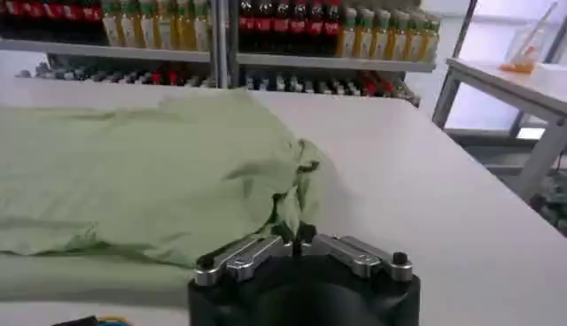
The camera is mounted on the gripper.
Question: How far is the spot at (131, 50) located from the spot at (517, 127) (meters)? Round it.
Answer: 2.6 m

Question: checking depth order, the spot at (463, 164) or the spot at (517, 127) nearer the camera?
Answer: the spot at (463, 164)

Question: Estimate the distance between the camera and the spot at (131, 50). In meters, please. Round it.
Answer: 1.2 m

